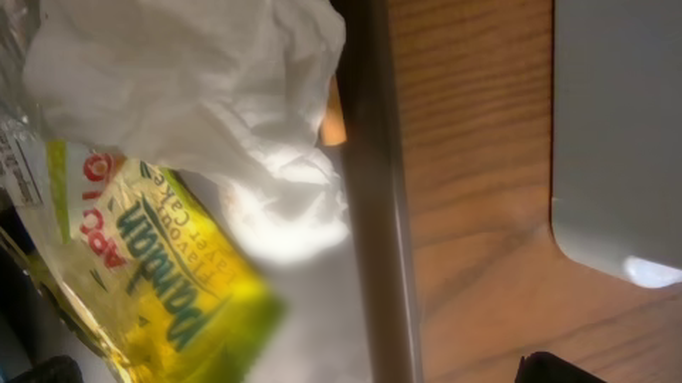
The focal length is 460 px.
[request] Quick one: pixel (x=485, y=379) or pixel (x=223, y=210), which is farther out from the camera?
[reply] Pixel (x=485, y=379)
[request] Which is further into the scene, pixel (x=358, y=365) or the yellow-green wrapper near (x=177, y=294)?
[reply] Pixel (x=358, y=365)
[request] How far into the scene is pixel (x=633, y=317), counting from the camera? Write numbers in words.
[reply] Twenty-three centimetres
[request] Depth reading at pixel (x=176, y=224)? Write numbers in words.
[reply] Twelve centimetres
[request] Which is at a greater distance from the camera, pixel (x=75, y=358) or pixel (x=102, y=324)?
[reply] Pixel (x=75, y=358)
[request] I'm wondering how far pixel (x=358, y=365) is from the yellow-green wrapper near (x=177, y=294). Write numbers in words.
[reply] Nine centimetres
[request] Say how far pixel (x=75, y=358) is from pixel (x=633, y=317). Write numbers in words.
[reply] Twenty-five centimetres
